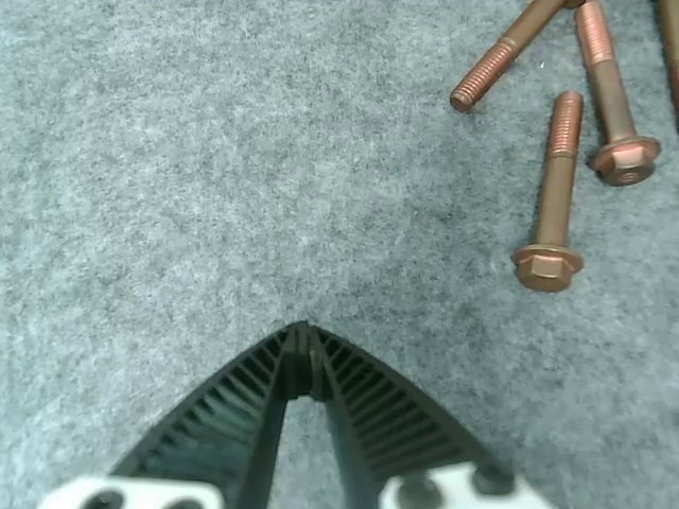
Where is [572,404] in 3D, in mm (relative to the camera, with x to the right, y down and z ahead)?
(73, 47, 150)

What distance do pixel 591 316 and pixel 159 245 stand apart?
0.148 metres

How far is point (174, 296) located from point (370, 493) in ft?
0.362

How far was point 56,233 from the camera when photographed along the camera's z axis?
0.172 m

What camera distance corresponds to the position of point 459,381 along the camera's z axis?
0.153 metres

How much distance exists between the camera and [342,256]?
0.166 meters

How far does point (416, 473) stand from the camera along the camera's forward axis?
75 mm

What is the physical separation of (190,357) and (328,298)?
0.161ft

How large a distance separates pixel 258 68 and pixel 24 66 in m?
0.095

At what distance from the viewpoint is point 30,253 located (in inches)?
6.69

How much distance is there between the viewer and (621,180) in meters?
0.164

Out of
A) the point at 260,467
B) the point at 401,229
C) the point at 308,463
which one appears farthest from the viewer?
the point at 401,229

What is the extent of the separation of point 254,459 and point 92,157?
14.4cm

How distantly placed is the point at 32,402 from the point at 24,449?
1.4cm

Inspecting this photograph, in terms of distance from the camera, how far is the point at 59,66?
19.2 cm

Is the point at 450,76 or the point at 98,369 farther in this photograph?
the point at 450,76

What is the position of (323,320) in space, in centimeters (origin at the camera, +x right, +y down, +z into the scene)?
(-0.5, 2.2, 16.0)

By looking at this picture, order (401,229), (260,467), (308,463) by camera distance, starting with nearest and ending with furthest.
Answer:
1. (260,467)
2. (308,463)
3. (401,229)

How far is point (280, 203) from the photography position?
17.3 centimetres

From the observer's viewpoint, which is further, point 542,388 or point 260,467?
point 542,388

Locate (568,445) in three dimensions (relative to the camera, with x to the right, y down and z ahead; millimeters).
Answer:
(70, 58, 146)

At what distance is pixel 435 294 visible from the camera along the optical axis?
161 millimetres

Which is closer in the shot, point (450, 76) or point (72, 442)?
point (72, 442)
